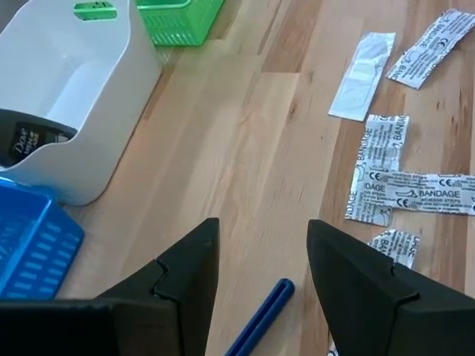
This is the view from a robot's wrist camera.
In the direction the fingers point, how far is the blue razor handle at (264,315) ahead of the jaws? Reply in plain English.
About 6.4 cm along the axis.
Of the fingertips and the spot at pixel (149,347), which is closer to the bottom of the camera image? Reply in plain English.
The spot at pixel (149,347) is closer to the bottom edge than the fingertips.
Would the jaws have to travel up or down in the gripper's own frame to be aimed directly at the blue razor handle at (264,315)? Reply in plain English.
It's down.
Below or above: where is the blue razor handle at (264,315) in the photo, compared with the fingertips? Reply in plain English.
The blue razor handle at (264,315) appears below the fingertips in the photo.
